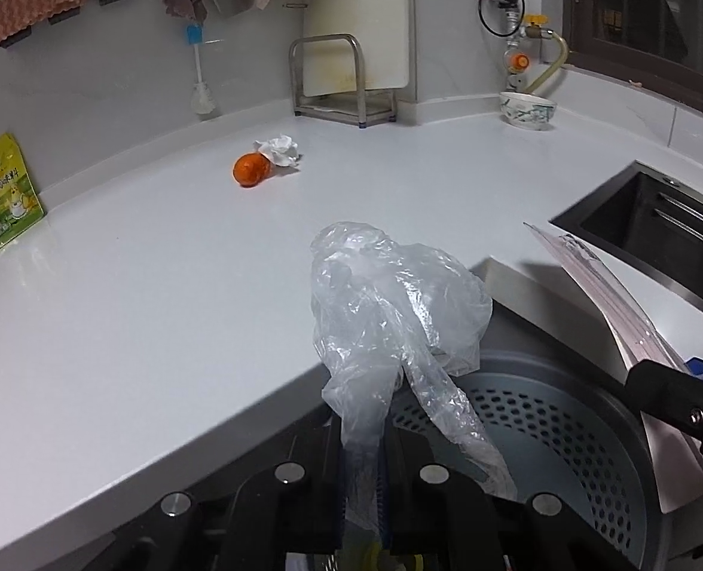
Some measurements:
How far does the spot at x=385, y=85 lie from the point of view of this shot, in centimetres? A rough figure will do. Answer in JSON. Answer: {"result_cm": 51}
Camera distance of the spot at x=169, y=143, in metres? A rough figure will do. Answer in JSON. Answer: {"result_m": 0.58}
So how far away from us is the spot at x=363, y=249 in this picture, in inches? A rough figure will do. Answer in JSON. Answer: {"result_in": 6}
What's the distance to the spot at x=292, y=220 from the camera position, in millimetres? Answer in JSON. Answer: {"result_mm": 325}
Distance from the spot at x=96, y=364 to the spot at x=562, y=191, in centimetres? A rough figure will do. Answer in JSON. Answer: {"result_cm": 48}
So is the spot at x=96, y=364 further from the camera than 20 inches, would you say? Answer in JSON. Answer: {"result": false}
